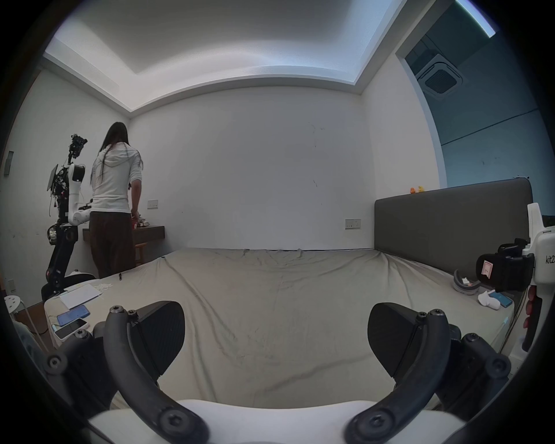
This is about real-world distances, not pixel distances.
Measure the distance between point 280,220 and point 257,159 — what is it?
0.638m

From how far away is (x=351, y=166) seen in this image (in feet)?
4.973

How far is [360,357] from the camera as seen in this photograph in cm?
27.3

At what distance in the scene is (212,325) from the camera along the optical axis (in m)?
0.419

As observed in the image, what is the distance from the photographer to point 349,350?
1.014ft

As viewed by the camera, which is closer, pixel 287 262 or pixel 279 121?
pixel 287 262

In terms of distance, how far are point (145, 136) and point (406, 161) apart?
9.493ft

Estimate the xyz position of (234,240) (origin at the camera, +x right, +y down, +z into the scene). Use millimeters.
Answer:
(-422, 176, 1556)

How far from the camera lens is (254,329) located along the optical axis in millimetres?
422

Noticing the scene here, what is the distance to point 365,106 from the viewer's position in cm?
145.5

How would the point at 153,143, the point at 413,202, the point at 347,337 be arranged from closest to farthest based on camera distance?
the point at 347,337
the point at 413,202
the point at 153,143

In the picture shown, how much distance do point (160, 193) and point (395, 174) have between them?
7.853ft

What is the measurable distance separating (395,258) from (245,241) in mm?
1329

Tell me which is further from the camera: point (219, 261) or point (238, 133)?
point (238, 133)

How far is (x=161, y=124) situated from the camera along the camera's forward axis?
1500 millimetres

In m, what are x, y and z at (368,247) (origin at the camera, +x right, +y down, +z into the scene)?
(0.948, 0.262, 1.540)

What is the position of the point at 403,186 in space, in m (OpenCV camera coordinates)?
(1.044, -0.299, 1.092)

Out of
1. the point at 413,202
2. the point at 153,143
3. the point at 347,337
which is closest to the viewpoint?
the point at 347,337

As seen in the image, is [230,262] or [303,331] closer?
[303,331]

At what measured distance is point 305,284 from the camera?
0.756 metres

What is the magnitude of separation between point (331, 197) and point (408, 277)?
102.4cm

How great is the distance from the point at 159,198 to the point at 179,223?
0.410 metres

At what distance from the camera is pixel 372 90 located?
122.4 centimetres
